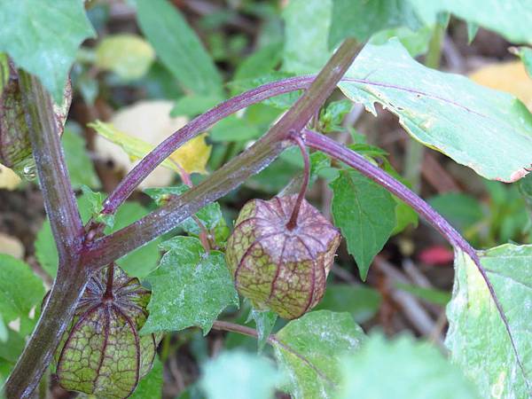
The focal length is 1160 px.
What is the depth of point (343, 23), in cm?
24.9
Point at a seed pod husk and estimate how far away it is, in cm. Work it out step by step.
Location: (281, 255)
Edge pixels: (273, 198), (291, 318)
Apparent span = √((291 − 273)² + (318 − 198)²) = 121 px
Real span ≈ 2.9 cm
Distance = focal length × real span ÷ apparent span = 1160 × 2.9 ÷ 121 = 27.8 cm
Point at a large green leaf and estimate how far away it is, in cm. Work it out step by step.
Location: (363, 215)
Edge pixels: (353, 170), (364, 278)
Apparent span = √((364 − 353)² + (278 − 170)²) = 109 px
Real span ≈ 3.1 cm
Distance = focal length × real span ÷ apparent span = 1160 × 3.1 ÷ 109 = 33.0 cm
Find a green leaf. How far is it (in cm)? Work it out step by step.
Location: (121, 220)
Edge pixels: (36, 238), (160, 241)
Apparent span = √((160 − 36)² + (241 − 238)²) = 124 px
Real span ≈ 4.0 cm
Distance = focal length × real span ÷ apparent span = 1160 × 4.0 ÷ 124 = 37.4 cm
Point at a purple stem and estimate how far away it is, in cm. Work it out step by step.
Location: (227, 172)
Edge pixels: (86, 265), (357, 52)
Apparent span = √((357 − 86)² + (265 − 52)²) = 345 px
Real span ≈ 8.2 cm
Distance = focal length × real span ÷ apparent span = 1160 × 8.2 ÷ 345 = 27.6 cm
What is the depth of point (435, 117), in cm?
31.2
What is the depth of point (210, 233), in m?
0.312
